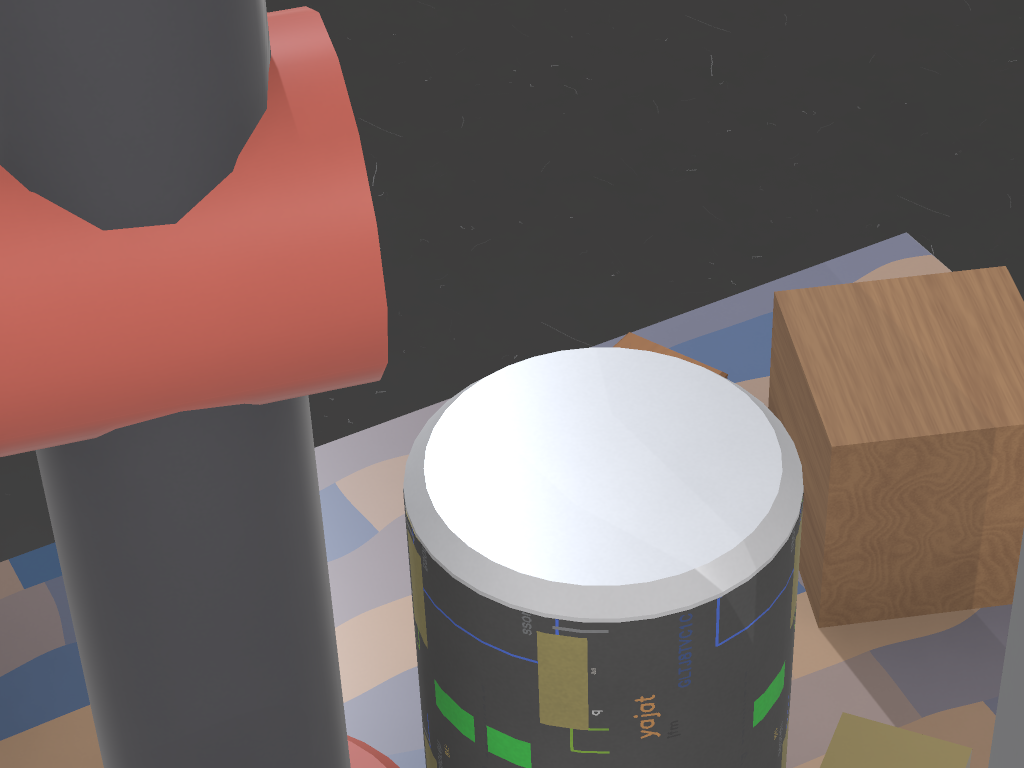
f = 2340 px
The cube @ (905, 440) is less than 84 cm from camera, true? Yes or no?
Yes.

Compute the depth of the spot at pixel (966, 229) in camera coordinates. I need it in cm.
Approximately 208.5 cm.

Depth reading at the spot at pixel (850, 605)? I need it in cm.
The camera is 54.5 cm from the spot at pixel (850, 605).

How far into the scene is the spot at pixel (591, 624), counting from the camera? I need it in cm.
Estimated at 40.6 cm.

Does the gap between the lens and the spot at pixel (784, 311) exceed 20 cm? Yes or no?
Yes.

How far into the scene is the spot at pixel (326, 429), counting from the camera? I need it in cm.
About 190.3 cm from the camera.

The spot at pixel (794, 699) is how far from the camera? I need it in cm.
Maybe 53.2 cm.

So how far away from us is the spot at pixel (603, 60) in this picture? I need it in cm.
Around 232.1 cm.

